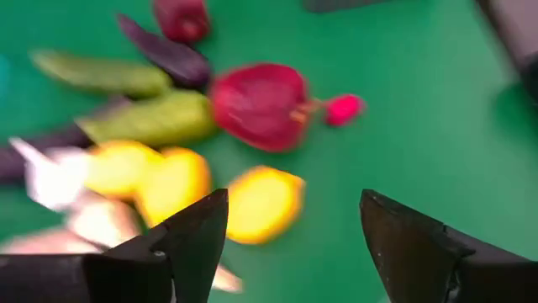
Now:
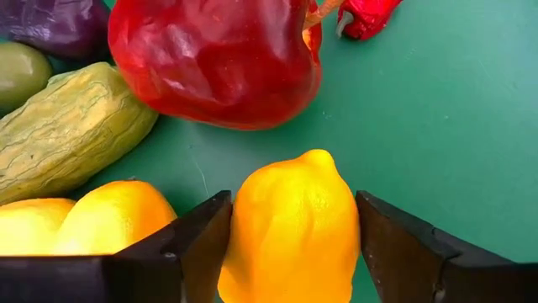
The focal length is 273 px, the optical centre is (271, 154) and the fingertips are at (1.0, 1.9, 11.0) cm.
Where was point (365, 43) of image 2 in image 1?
[339, 127]
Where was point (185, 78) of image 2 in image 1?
[240, 117]
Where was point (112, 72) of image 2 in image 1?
[203, 101]
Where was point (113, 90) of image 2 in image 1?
[200, 109]
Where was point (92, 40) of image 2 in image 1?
[199, 82]
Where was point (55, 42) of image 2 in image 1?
[179, 75]
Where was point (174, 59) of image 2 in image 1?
[240, 109]
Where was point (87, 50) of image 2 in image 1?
[194, 84]
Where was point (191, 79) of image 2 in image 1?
[242, 118]
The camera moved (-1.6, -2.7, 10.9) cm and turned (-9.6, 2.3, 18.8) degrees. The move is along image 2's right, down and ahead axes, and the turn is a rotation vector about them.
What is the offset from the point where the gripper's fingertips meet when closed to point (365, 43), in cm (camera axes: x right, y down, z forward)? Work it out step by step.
Match in image 1: (339, 127)
Lens distortion: small
Without the rotation = (339, 127) rotated by (9.6, -2.3, -18.8) degrees = (310, 61)
Parallax in x = 310 − 365 = -55 px
Pixels from centre = 310 − 271 = 39 px
Depth = (focal length × move right − pixels from centre × move ahead) ÷ parallax = (273 × (-1.6) − 39 × 10.9) ÷ (-55) = (-436.8 − 425.1) ÷ (-55) = -861.9 ÷ (-55) = 15.7 cm
Right of the camera = (x − centre x) × depth ÷ focal length = (365 − 271) × 15.7 ÷ 273 = 5.4 cm
Down from the camera = (y − centre y) × depth ÷ focal length = (43 − 154) × 15.7 ÷ 273 = -6.4 cm
Offset = (right, down, depth) − fingertips = (5.4, -6.4, 15.7) − (1.0, 1.9, 11.0) = (4.4, -8.3, 4.7) cm
Would the fingertips close on that exact spot? no
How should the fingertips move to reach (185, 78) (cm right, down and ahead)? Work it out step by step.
Match in image 1: (240, 117)
Lens distortion: small
Without the rotation = (240, 117) rotated by (9.6, -2.3, -18.8) degrees = (209, 84)
Parallax in x = 209 − 185 = 24 px
Pixels from centre = 209 − 271 = -62 px
Depth = (focal length × move right − pixels from centre × move ahead) ÷ parallax = (273 × (-1.6) − (-62) × 10.9) ÷ 24 = (-436.8 − (-675.8)) ÷ 24 = 239 ÷ 24 = 10.0 cm
Right of the camera = (x − centre x) × depth ÷ focal length = (185 − 271) × 10.0 ÷ 273 = -3.2 cm
Down from the camera = (y − centre y) × depth ÷ focal length = (78 − 154) × 10.0 ÷ 273 = -2.8 cm
Offset = (right, down, depth) − fingertips = (-3.2, -2.8, 10.0) − (1.0, 1.9, 11.0) = (-4.2, -4.7, -1.0) cm
Would the fingertips close on that exact spot? no
